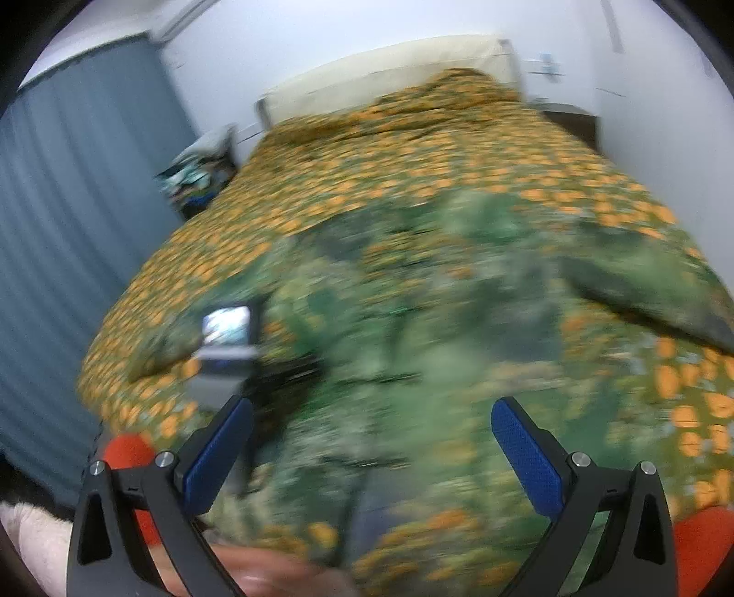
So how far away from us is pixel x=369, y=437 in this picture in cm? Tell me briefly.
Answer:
Its depth is about 24.8 cm.
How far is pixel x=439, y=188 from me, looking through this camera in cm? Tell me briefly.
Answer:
Roughly 58.0 cm.
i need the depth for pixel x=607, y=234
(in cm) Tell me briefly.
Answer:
Roughly 29.4 cm from the viewpoint.
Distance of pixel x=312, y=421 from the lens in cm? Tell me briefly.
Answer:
27.6 cm.
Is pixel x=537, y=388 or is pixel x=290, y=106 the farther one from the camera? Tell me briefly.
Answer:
It would be pixel x=290, y=106.
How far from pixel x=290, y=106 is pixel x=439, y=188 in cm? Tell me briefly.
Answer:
Close to 156.2 cm.
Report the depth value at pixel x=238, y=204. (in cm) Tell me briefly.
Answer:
102.4 cm from the camera.
